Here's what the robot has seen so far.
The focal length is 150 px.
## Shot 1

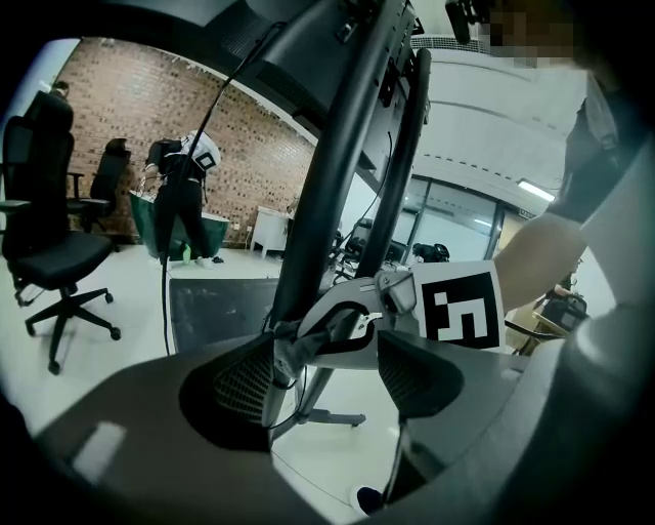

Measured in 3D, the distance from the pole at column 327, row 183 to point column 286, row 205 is 3.35 metres.
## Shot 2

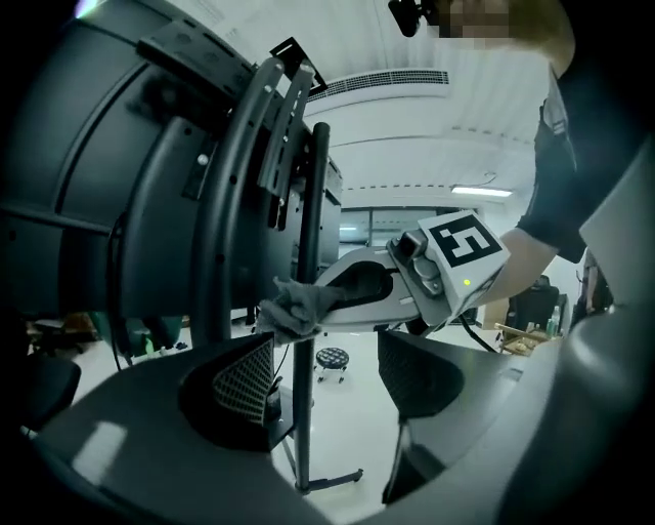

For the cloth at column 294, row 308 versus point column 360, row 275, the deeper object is point column 360, row 275.
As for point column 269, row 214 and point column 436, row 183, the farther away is point column 436, row 183.
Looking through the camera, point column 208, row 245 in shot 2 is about 0.14 metres away.
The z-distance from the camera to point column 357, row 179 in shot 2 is 3.07 metres.
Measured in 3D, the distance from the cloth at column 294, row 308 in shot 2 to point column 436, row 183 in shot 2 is 3.86 metres.
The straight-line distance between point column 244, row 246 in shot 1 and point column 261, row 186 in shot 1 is 1.17 metres.
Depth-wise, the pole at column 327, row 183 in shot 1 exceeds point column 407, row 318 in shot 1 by 0.06 metres.
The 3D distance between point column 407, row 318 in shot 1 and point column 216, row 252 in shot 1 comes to 2.44 metres.
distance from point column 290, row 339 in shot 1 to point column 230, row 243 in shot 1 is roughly 2.94 metres
